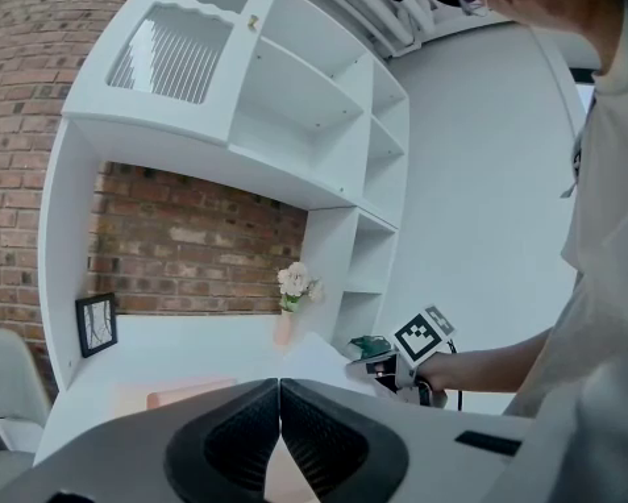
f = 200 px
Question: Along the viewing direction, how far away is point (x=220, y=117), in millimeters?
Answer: Approx. 313 mm

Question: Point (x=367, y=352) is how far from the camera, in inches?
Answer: Approx. 24.5 in

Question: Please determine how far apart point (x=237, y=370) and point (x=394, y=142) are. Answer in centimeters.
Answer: Approx. 95.9 cm

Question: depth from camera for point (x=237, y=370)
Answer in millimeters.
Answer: Approx. 443 mm

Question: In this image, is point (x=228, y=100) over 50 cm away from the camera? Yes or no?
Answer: No

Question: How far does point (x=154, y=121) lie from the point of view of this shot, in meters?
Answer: Approx. 0.242 m

